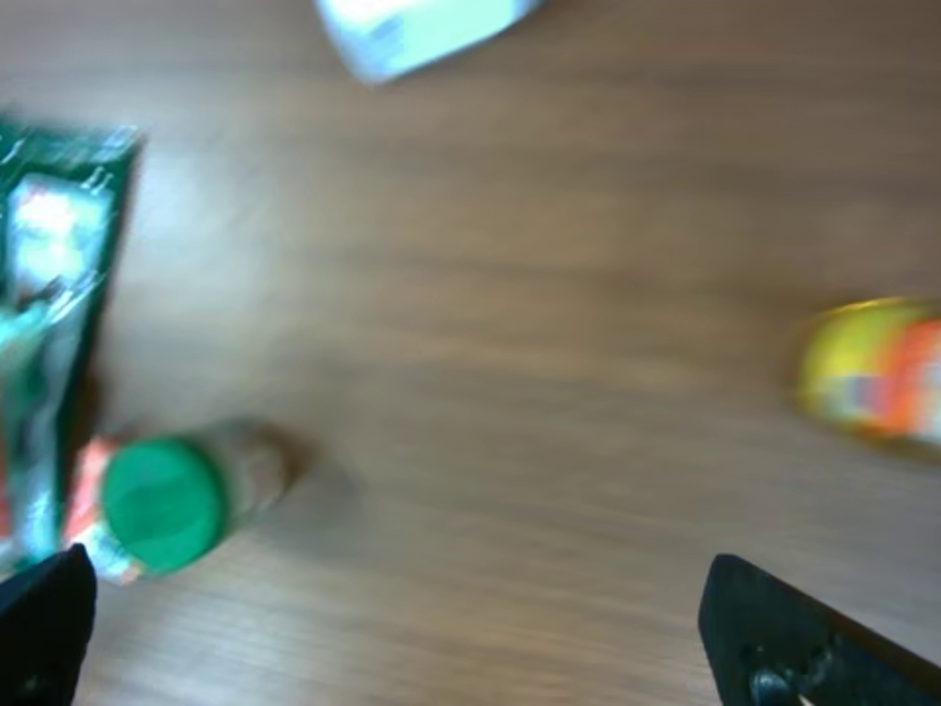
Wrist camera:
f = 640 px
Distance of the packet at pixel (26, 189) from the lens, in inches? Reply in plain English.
Roughly 15.5 inches.
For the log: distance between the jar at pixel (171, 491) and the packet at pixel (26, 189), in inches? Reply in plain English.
It comes to 9.0 inches.
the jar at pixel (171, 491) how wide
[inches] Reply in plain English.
Somewhere near 2.4 inches.
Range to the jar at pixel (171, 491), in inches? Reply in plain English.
Somewhere near 11.7 inches.
